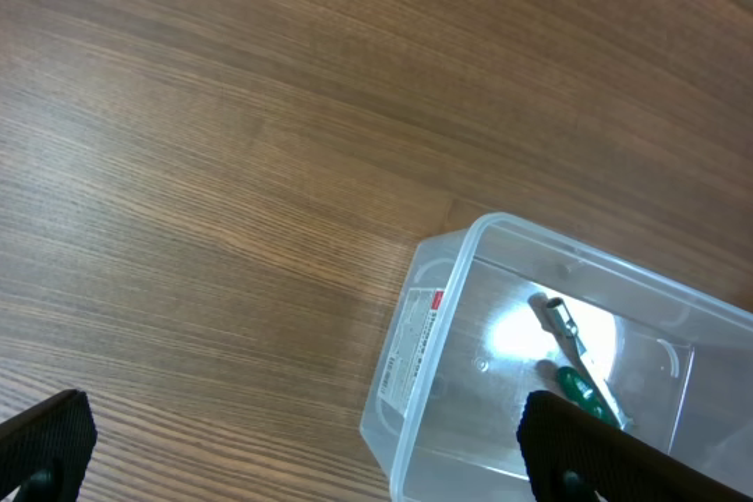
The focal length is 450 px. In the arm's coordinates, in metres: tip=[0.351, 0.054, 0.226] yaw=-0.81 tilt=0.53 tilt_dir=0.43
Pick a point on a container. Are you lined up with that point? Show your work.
Container: at (472, 353)
Spot straight below the gripper: (245, 311)
Offset right in the image ≈ 0.184 m
Offset up in the image ≈ -0.034 m
Image right, in the arm's axes = (cos(yaw), sin(yaw)) = (cos(-0.81), sin(-0.81)) = (0.689, -0.724)
Image up, in the arm's axes = (-sin(yaw), cos(yaw)) = (0.724, 0.689)
Move = offset right * image right + offset up * image up = 0.184 * (0.689, -0.724) + (-0.034) * (0.724, 0.689) = (0.102, -0.157) m
Goal = tip + move = (0.351, 0.054) + (0.102, -0.157) = (0.453, -0.103) m
Distance to move = sqrt(0.102^2 + (-0.157)^2) = 0.187 m
Lined up (within 0.02 m)? 0.187 >= 0.02, so no
